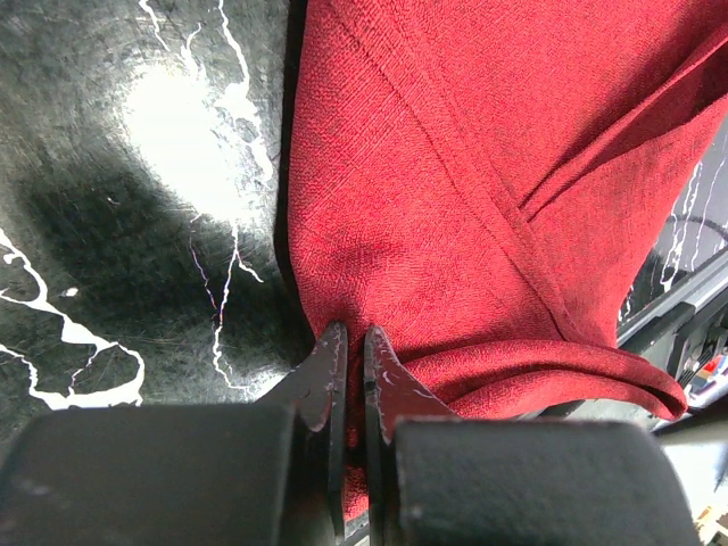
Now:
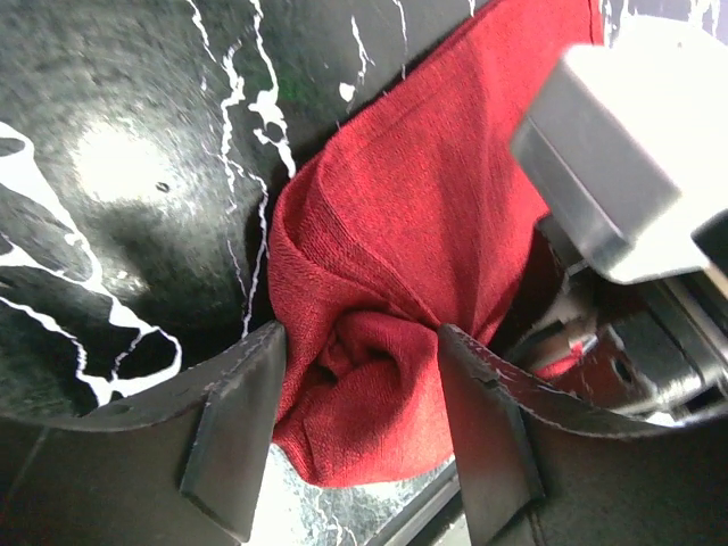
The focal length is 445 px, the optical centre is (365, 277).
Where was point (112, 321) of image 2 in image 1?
[64, 338]
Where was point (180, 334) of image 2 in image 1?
[141, 349]
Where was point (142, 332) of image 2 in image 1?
[99, 348]
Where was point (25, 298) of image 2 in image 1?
out of view
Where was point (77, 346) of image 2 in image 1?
[28, 364]
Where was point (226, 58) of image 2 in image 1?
[183, 47]
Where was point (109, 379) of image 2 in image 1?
[65, 394]
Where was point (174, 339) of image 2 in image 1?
[135, 353]
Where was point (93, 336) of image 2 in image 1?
[44, 354]
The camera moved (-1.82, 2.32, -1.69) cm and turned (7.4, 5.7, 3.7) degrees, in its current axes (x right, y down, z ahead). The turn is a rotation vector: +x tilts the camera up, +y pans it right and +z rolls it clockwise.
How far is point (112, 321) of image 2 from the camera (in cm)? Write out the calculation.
In image 1: (64, 338)
Lens distortion: small
With the camera's turn undone = (64, 338) rotated by (-7.4, -5.7, -3.7) degrees = (-9, 429)
Parallax in x = -9 - 112 = -121 px
Pixels from centre = -9 - 365 = -374 px
Depth = (focal length * move right - pixels from centre * move ahead) / parallax = (445 * (-1.82) - (-374) * (-1.69)) / (-121) = (-809.9 - 632.06) / (-121) = -1441.96 / (-121) = 11.9 cm
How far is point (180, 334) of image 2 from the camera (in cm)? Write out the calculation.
In image 1: (141, 349)
Lens distortion: small
With the camera's turn undone = (141, 349) rotated by (-7.4, -5.7, -3.7) degrees = (81, 433)
Parallax in x = 81 - 180 = -99 px
Pixels from centre = 81 - 365 = -284 px
Depth = (focal length * move right - pixels from centre * move ahead) / parallax = (445 * (-1.82) - (-284) * (-1.69)) / (-99) = (-809.9 - 479.96) / (-99) = -1289.86 / (-99) = 13.0 cm
